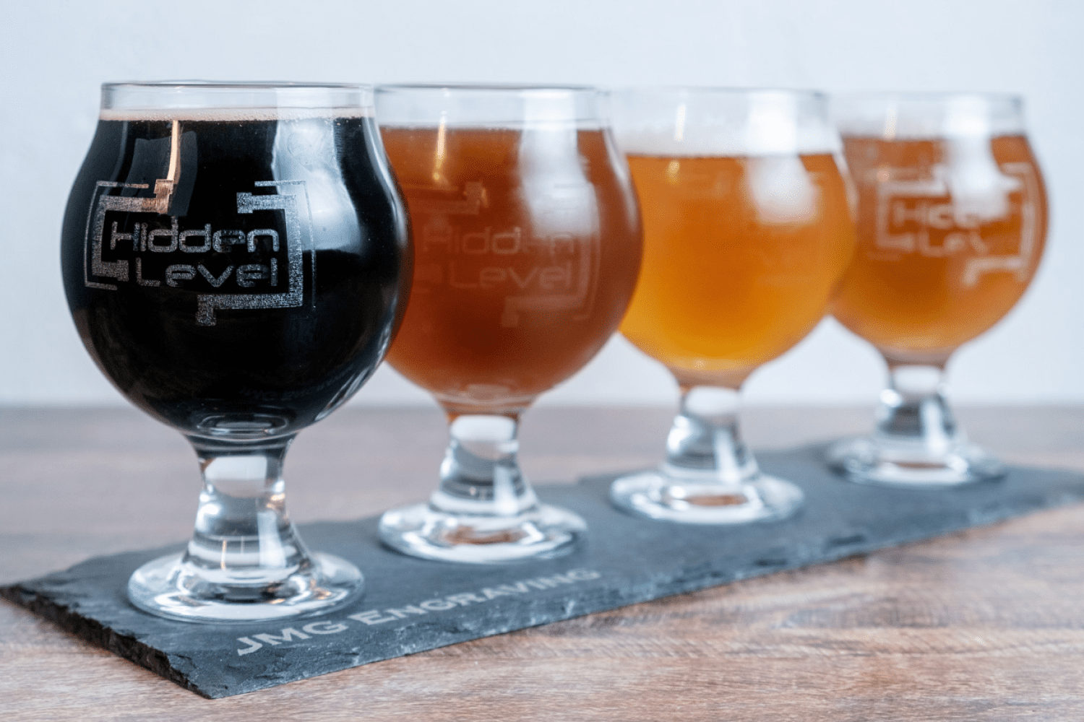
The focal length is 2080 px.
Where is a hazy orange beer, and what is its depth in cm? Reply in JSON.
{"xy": [504, 290], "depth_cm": 45.4}
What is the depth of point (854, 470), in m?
0.567
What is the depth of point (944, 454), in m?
0.579
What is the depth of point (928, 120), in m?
0.558
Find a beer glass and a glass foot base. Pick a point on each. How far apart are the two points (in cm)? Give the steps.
Beer glass: pixel (238, 307), depth ≈ 39.9 cm
Glass foot base: pixel (238, 598), depth ≈ 42.2 cm
Gap across the image ≈ 5.9 cm
Depth gap = 42.2 − 39.9 = 2.3 cm
Distance = √(gap across the image² + depth gap²) = √(5.9² + 2.3²) = 6.3 cm
